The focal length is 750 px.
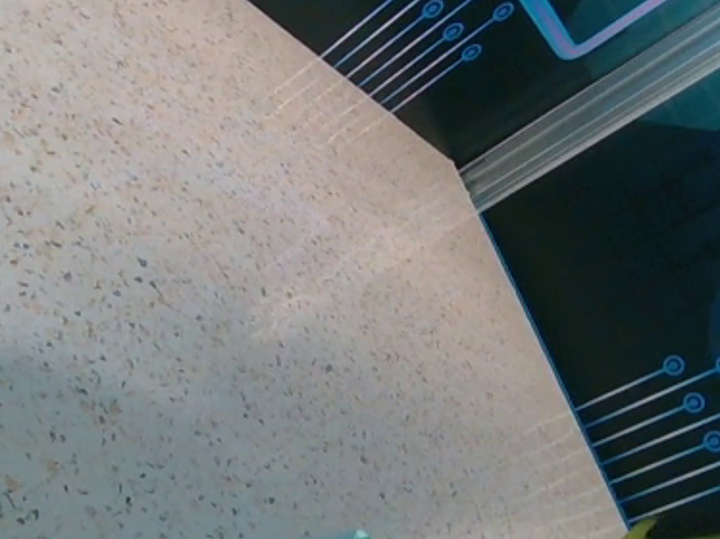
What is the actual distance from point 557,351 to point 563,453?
0.577 ft

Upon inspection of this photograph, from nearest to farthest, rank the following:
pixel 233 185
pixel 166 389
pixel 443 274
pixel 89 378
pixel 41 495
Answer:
pixel 41 495 → pixel 89 378 → pixel 166 389 → pixel 233 185 → pixel 443 274

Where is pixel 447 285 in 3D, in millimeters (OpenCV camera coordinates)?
(63, 13, 553)

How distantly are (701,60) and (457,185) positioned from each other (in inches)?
9.75

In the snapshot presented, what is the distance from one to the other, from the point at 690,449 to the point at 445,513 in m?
0.39

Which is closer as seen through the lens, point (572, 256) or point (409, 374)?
point (409, 374)

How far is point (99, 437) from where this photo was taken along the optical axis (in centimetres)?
20.8

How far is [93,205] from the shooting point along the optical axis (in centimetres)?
26.1

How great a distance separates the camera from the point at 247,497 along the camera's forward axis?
0.25 m

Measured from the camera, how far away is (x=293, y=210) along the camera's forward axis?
398 millimetres

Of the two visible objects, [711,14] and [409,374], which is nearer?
[409,374]

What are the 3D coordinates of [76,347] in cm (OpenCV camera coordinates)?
(-8.5, 2.3, 21.8)

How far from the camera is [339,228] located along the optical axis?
0.44m

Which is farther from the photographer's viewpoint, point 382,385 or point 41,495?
point 382,385

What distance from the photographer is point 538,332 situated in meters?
0.76

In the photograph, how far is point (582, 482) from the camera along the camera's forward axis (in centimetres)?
58.1

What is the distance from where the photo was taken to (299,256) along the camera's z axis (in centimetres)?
37.6

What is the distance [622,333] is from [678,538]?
1.894ft

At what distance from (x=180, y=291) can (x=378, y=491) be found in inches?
4.86

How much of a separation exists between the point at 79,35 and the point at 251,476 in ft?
0.64

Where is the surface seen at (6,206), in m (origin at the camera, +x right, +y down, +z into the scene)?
(-0.108, -0.019, 0.225)

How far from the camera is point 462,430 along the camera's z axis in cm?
43.6

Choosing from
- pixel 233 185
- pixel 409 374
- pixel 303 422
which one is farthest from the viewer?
pixel 409 374
